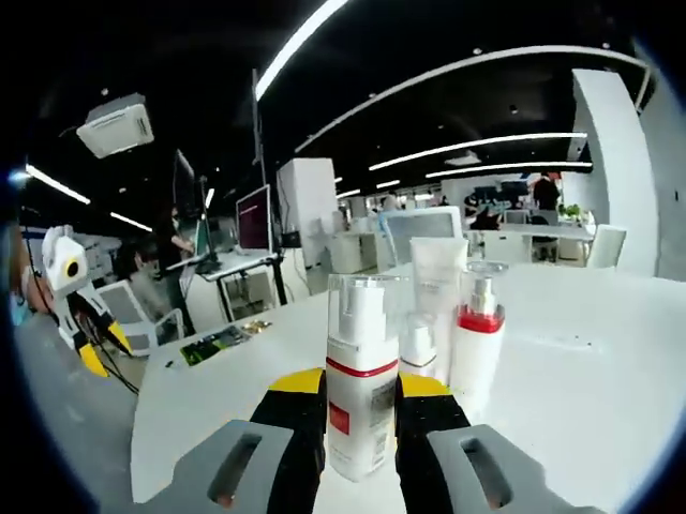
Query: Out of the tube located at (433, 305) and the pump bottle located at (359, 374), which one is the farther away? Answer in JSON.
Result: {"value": "tube"}
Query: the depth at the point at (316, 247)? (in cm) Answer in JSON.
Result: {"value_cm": 461.8}
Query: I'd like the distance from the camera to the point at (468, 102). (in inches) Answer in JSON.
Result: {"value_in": 94.4}
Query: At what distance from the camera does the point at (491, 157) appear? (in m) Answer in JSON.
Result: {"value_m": 4.464}
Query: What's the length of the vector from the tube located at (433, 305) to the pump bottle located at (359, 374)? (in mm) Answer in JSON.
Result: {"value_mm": 123}
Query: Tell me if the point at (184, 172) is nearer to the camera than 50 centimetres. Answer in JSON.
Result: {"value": false}
